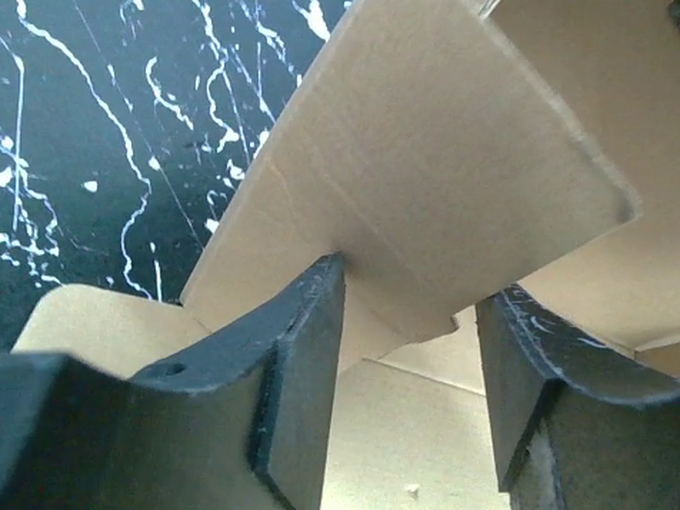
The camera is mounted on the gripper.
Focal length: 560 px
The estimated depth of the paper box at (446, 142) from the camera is 102 millimetres.
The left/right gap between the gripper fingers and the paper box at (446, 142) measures 7 millimetres to the right.
